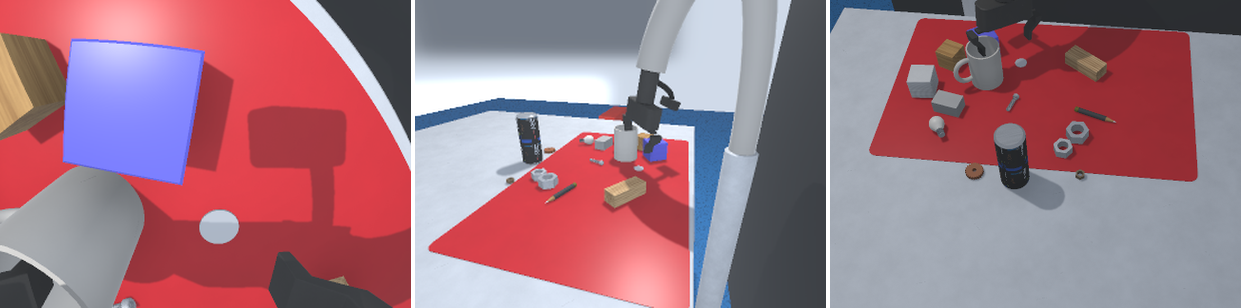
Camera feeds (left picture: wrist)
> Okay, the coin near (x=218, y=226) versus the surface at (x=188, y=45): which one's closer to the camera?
surface at (x=188, y=45)
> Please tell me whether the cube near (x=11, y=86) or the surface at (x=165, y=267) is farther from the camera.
surface at (x=165, y=267)
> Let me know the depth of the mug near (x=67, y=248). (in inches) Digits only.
3
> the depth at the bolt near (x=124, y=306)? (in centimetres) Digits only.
18
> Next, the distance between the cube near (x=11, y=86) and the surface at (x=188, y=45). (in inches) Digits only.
4
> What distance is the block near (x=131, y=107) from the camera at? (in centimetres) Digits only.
9
